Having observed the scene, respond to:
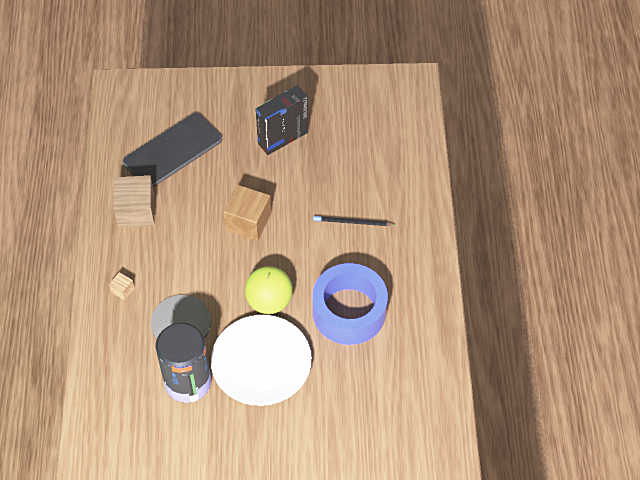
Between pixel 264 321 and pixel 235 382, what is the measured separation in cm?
10.0

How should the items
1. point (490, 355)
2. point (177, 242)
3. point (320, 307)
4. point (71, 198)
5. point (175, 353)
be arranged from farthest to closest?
1. point (71, 198)
2. point (490, 355)
3. point (177, 242)
4. point (320, 307)
5. point (175, 353)

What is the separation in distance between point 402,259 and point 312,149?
0.805ft

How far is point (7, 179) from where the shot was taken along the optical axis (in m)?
2.656

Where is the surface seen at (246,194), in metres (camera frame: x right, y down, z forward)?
(-0.110, -0.068, 1.818)

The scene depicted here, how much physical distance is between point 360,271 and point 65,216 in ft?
3.444

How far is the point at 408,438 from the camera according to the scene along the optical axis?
166.9cm

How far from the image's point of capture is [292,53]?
112.18 inches

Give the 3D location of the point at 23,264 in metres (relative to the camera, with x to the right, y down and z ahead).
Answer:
(-0.623, 0.051, 2.542)

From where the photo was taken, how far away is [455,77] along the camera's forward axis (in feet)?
9.230

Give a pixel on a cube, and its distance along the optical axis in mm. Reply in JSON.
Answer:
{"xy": [121, 286], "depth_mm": 1766}

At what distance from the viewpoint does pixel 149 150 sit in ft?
6.285

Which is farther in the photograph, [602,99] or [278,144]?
[602,99]

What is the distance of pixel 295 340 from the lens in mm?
1730

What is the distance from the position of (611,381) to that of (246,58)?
44.13 inches

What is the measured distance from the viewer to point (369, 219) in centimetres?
185.9

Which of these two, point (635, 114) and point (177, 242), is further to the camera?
point (635, 114)

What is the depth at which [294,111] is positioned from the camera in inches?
73.77
